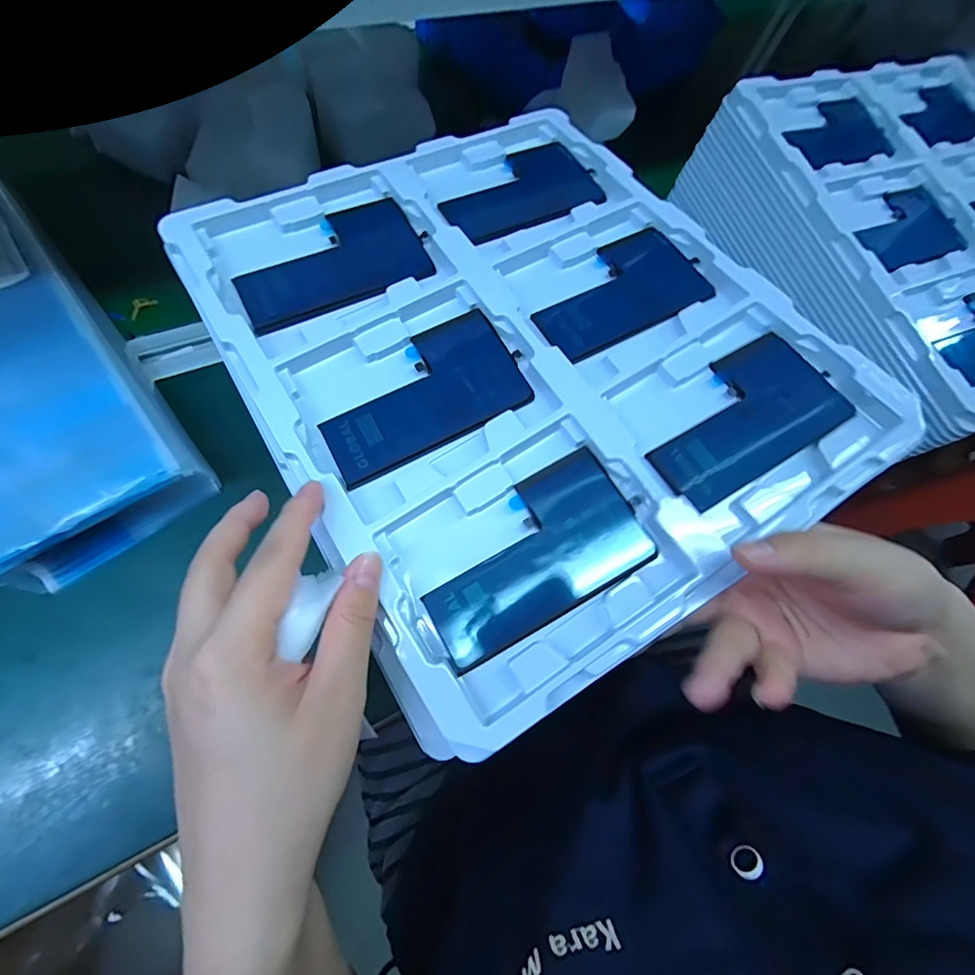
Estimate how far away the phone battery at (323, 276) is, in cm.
27.1
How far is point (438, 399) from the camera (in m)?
0.244
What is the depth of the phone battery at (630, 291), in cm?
27.8
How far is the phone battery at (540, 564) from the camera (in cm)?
22.3
